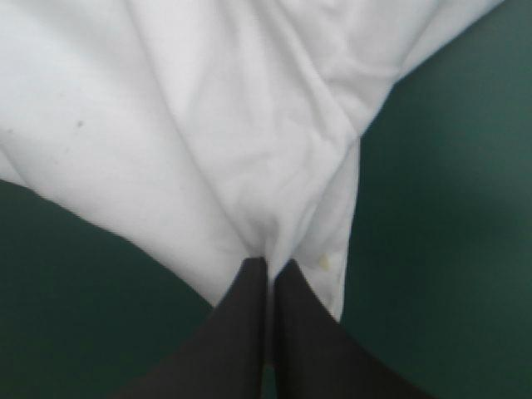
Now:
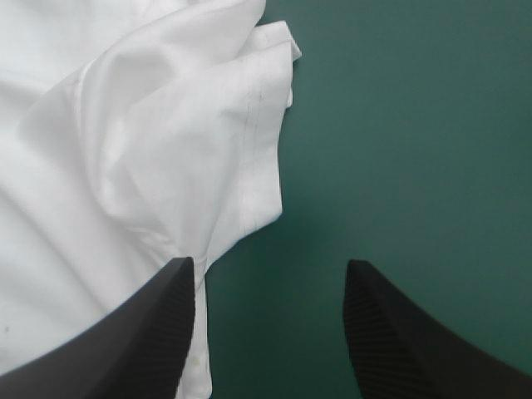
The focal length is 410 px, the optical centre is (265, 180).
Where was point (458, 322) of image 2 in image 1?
out of view
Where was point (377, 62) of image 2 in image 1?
out of view
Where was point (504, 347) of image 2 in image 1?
out of view
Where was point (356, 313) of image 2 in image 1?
on the gripper
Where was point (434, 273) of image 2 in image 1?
out of view
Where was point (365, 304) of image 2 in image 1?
on the gripper
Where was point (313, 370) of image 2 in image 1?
out of view
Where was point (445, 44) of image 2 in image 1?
out of view
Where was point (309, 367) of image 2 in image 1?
out of view
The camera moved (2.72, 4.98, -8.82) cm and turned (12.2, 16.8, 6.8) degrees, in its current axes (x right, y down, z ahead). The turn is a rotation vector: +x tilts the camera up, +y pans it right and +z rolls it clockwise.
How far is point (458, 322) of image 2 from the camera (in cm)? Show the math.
Match in image 1: out of view, so can't triangulate
Estimated depth ≈ 23.6 cm
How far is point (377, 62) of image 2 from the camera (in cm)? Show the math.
Match in image 1: out of view, so can't triangulate
Estimated depth ≈ 23.7 cm
